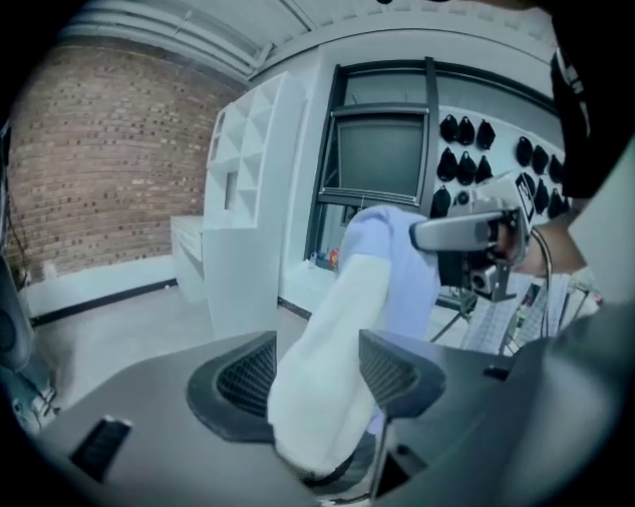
From the lens, the surface at x=221, y=329 is about 838 mm away.
The surface at x=281, y=261 lies at a distance from the surface at x=221, y=329 of about 690 mm.
The segment joining the surface at x=397, y=128 and the surface at x=287, y=217 has a length of 1241 mm.
The range from the camera to the surface at x=288, y=213 is 1161 mm.
In camera coordinates, the surface at x=397, y=128 has a depth of 979 mm.
